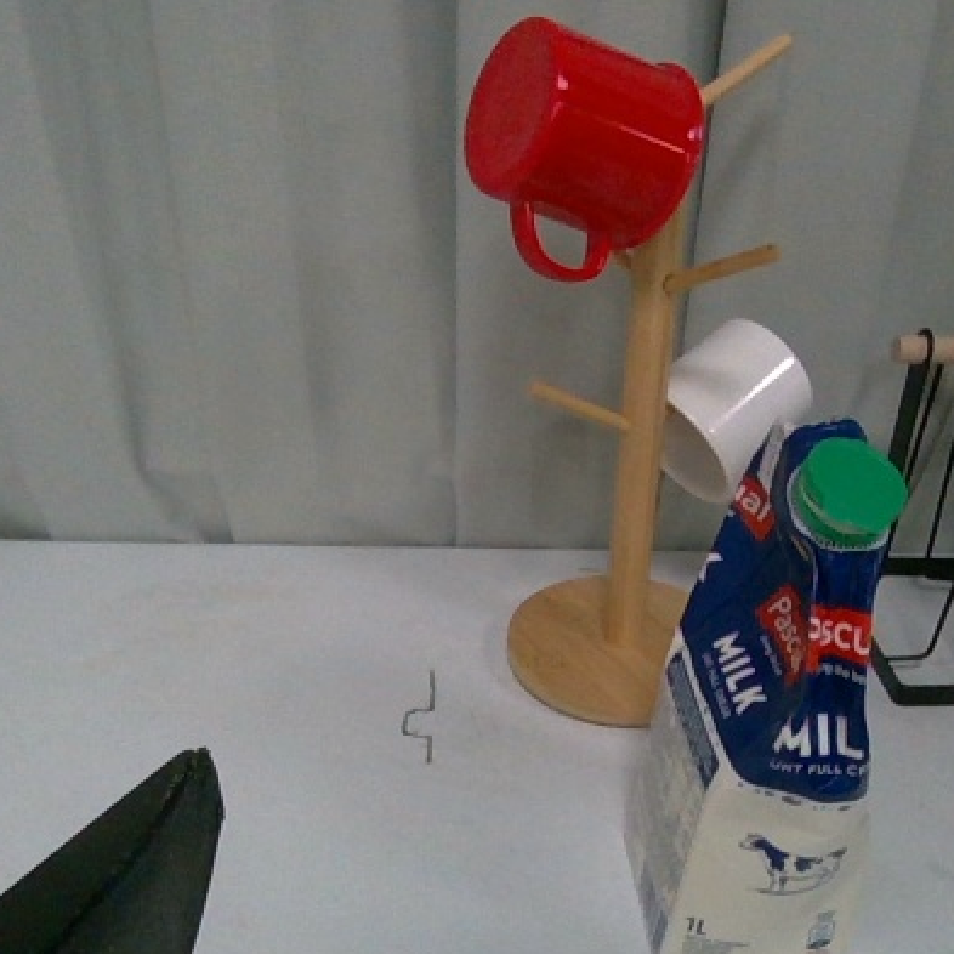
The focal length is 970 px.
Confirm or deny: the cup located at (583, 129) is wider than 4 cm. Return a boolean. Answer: True
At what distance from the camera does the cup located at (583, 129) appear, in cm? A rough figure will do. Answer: 35 cm
